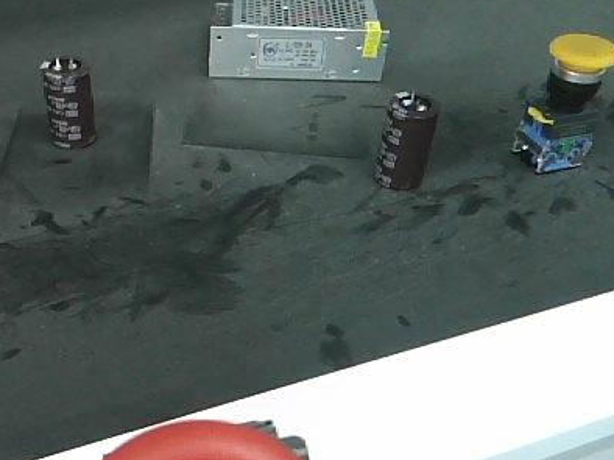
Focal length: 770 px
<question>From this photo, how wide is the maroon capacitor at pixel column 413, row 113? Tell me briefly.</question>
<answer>Around 28 mm, I'd say.</answer>
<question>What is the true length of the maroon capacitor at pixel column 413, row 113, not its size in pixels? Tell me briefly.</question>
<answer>Around 56 mm, longest side.</answer>
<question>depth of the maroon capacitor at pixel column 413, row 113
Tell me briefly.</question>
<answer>Depth: 448 mm.</answer>
